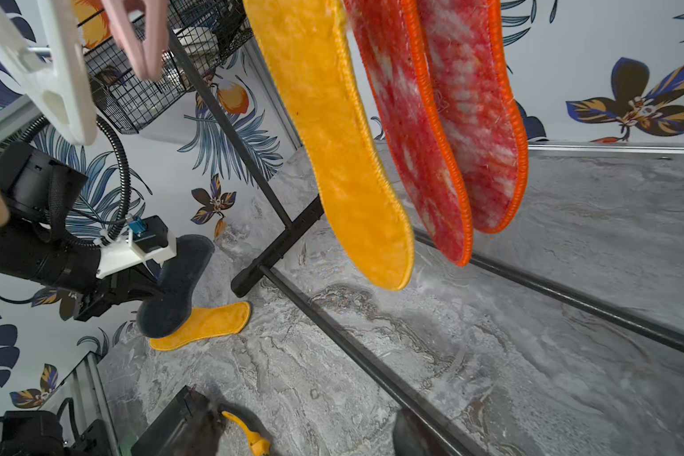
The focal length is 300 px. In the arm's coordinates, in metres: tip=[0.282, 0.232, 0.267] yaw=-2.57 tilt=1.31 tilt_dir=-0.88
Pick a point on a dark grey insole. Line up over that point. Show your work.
Dark grey insole: at (179, 282)
Spot straight below the gripper: below the image
Offset right in the image ≈ -0.278 m
Offset up in the image ≈ 0.274 m
Image right, in the arm's axes = (cos(yaw), sin(yaw)) = (cos(-2.57), sin(-2.57)) = (-0.841, -0.541)
Image up, in the arm's axes = (-sin(yaw), cos(yaw)) = (0.541, -0.841)
Move = offset right × image right + offset up × image up = -0.278 × (-0.841, -0.541) + 0.274 × (0.541, -0.841) = (0.382, -0.080) m
Goal = tip + move = (0.282, 0.232) + (0.382, -0.080) = (0.664, 0.152) m
Distance to move = √(0.382² + (-0.080)²) = 0.390 m
Lined up already (within 0.02 m)? 0.390 ≥ 0.02, so no
